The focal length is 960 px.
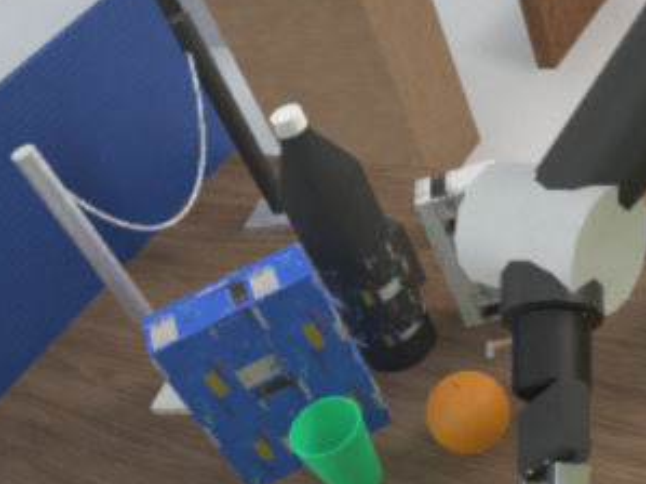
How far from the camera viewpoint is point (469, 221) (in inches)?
28.99

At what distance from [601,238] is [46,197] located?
57.5 cm

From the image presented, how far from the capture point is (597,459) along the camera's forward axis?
0.85 m

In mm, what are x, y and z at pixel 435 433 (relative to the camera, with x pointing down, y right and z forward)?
(181, 106, 896)

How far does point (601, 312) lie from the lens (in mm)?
688

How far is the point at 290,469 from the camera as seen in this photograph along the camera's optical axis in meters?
0.99

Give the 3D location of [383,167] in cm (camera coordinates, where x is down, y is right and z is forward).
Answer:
(-10.5, 8.6, 137.9)

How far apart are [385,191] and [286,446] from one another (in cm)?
46.8

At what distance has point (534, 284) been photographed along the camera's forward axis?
0.69 meters

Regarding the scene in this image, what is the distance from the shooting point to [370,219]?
94.9 cm

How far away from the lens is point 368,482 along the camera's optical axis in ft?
3.02

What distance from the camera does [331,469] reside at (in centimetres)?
89.1

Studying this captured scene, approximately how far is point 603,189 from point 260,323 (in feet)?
1.15

